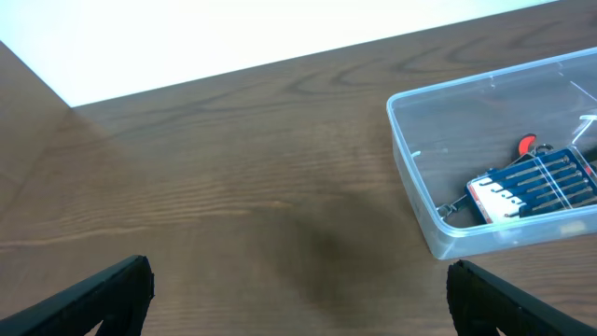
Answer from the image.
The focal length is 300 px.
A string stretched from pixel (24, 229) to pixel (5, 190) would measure 10cm.
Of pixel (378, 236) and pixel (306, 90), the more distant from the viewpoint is pixel (306, 90).
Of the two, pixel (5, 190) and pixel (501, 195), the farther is pixel (5, 190).
